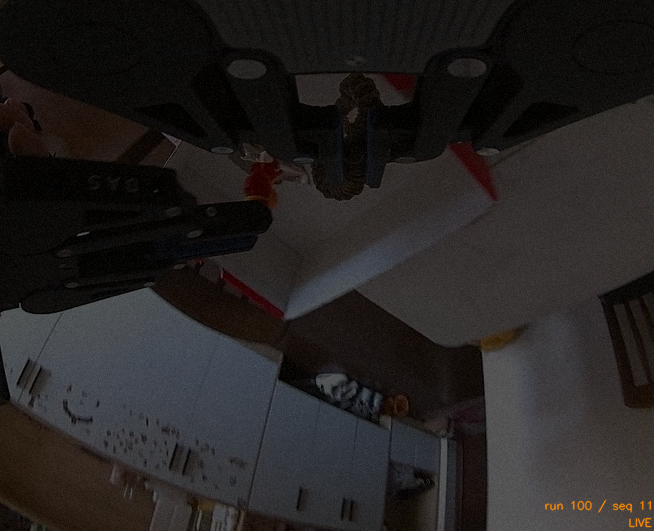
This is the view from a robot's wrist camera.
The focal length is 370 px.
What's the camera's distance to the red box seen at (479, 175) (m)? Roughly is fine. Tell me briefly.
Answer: Close to 0.3m.
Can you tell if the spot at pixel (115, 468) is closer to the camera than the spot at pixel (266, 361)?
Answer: Yes
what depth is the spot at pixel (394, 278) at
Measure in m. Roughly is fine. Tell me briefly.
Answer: The camera is 0.5m from the spot at pixel (394, 278).
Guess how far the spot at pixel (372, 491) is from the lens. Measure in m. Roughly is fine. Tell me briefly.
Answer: About 2.1m.
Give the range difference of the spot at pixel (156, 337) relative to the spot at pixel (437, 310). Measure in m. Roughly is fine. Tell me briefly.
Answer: I'd say 1.2m.
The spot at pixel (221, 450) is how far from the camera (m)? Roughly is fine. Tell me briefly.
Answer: About 1.6m.
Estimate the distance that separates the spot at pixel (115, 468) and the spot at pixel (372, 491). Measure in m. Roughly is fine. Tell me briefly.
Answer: The distance is about 1.6m.
